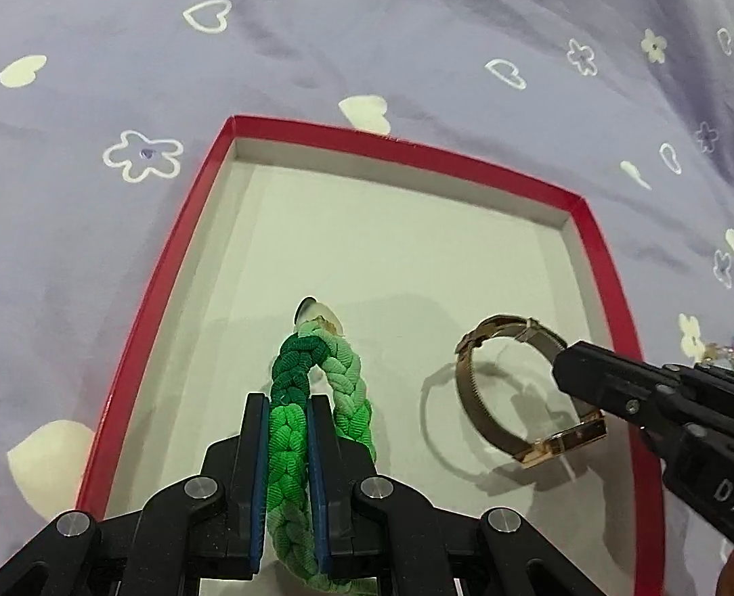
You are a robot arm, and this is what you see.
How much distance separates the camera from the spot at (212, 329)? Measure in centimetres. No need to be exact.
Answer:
15 cm
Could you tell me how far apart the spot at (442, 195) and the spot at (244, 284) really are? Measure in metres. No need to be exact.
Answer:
0.12 m
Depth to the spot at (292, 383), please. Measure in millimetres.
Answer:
115 mm
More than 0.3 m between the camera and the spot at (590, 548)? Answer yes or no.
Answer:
No
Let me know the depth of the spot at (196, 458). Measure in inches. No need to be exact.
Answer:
5 in
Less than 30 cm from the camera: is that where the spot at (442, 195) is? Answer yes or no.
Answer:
Yes
